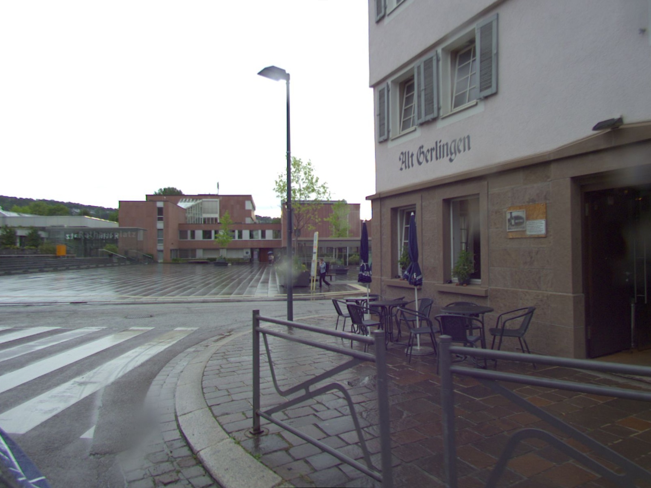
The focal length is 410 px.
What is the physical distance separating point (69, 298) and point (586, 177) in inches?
734

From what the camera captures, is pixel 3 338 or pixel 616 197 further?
pixel 3 338

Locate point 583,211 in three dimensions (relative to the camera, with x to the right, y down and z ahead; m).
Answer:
(3.26, -0.40, 5.13)

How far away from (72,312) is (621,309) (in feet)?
48.8

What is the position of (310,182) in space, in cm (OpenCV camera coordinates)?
(-85, -345, 2332)

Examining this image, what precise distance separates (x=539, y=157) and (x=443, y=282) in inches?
102

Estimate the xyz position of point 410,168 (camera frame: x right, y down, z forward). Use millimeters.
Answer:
(1682, -1456, 8020)

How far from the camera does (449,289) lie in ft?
22.7

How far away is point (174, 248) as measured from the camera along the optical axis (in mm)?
67722

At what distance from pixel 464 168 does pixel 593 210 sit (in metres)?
2.08

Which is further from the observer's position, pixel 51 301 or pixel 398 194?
pixel 51 301

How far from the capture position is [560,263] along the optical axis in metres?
5.20

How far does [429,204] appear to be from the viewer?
7461mm

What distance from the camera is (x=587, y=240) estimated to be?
5.13 meters

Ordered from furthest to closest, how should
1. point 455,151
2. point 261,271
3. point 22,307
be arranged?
point 261,271 → point 22,307 → point 455,151

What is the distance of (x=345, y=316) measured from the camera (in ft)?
41.6

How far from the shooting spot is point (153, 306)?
15981 millimetres

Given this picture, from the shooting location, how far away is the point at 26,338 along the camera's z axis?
8.27m

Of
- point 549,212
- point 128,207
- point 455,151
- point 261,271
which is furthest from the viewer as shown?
point 261,271

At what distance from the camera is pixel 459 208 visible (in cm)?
734

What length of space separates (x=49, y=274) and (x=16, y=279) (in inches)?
188

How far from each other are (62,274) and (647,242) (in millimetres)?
38967

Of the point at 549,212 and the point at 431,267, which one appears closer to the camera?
the point at 549,212
